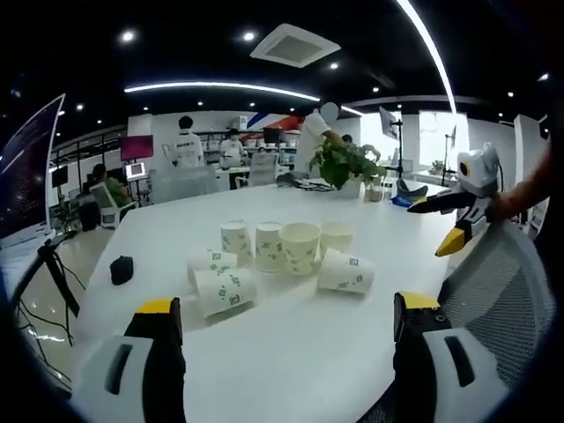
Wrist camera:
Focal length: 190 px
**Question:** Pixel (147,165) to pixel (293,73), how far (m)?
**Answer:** approximately 4.13 m

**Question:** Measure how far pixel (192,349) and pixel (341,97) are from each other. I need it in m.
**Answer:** approximately 6.13 m

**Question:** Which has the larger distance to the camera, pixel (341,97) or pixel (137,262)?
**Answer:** pixel (341,97)

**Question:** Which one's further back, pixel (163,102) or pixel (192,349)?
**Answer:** pixel (163,102)

